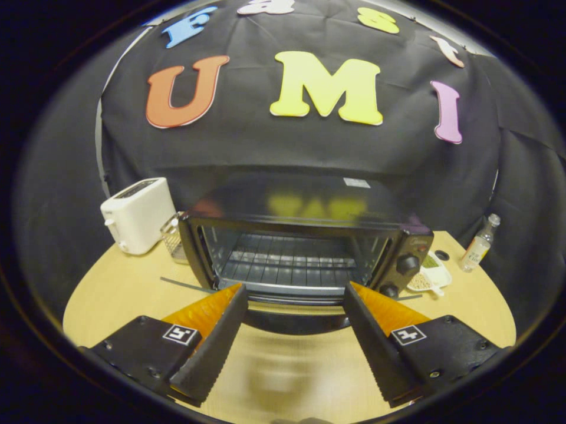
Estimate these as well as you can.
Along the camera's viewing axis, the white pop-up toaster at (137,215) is 36.4cm out.
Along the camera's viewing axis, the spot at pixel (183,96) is 44.9cm out.
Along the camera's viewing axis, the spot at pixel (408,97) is 42.6cm out.
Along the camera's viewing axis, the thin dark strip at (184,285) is 32.7cm out.
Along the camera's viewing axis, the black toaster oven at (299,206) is 24.6cm out.
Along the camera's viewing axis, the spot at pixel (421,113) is 44.3cm out.
